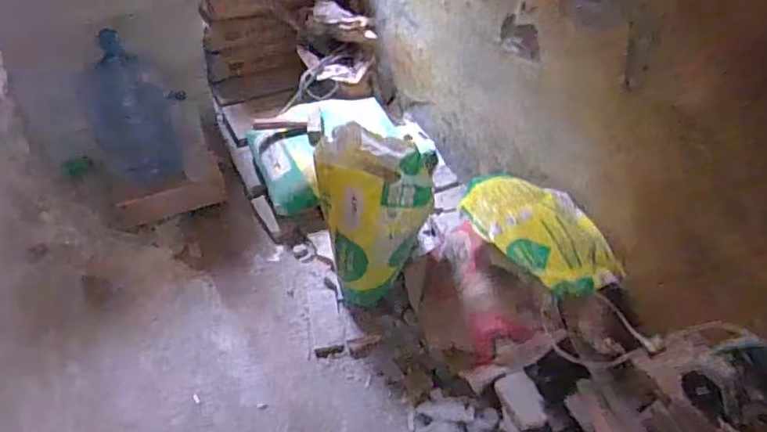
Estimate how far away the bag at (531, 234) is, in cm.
145.5
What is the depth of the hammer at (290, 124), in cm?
190.4
